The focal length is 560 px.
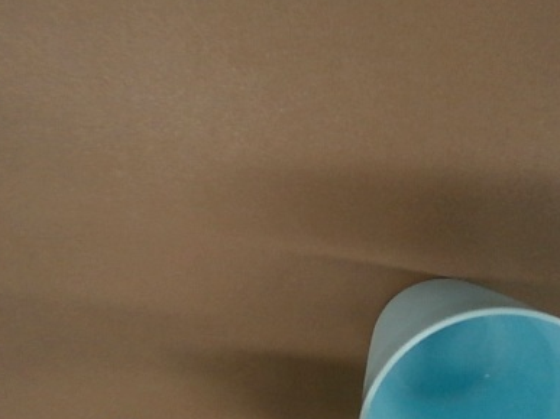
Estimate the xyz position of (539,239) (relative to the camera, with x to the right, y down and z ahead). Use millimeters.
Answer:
(104, 12, 218)

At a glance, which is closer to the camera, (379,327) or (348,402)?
(379,327)

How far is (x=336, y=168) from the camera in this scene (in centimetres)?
22.2

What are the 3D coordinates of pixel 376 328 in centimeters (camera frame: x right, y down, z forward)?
(3.8, 4.7, 21.4)

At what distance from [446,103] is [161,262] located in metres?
0.129

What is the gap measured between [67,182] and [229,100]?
0.073 metres

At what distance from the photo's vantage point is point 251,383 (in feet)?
0.755

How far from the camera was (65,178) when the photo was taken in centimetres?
22.9

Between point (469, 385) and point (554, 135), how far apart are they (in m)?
0.106

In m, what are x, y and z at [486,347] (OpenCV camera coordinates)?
(0.085, 0.057, 0.222)

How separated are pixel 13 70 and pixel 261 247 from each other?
119 mm

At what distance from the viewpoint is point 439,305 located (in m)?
0.171

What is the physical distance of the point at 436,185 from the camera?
8.64 inches

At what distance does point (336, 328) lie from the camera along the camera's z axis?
226 millimetres

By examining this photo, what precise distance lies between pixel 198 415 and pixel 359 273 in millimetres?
91

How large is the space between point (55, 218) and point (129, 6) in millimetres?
88

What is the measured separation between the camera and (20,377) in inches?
9.31

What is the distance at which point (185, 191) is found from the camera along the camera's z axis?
0.743ft

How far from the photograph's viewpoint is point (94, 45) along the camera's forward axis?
8.85 inches

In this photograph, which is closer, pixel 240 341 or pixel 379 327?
pixel 379 327
